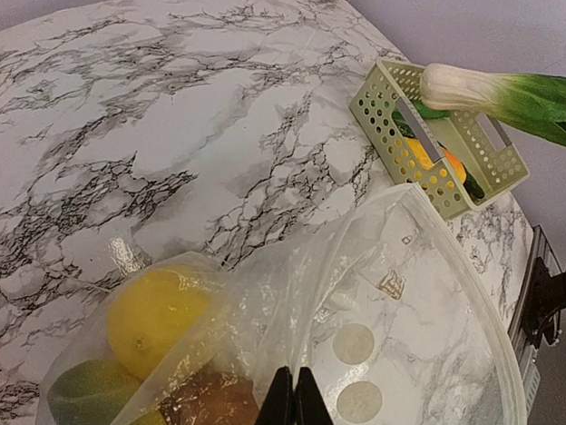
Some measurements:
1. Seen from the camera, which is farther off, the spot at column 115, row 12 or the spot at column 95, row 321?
the spot at column 115, row 12
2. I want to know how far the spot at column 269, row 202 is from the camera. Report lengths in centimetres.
approximately 27.1 centimeters
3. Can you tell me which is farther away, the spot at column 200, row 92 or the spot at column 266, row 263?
the spot at column 200, row 92
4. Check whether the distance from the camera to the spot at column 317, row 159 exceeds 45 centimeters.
no
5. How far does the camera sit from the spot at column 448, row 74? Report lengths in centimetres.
approximately 29.8 centimeters
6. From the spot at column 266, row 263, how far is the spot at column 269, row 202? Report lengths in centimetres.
approximately 6.0 centimeters
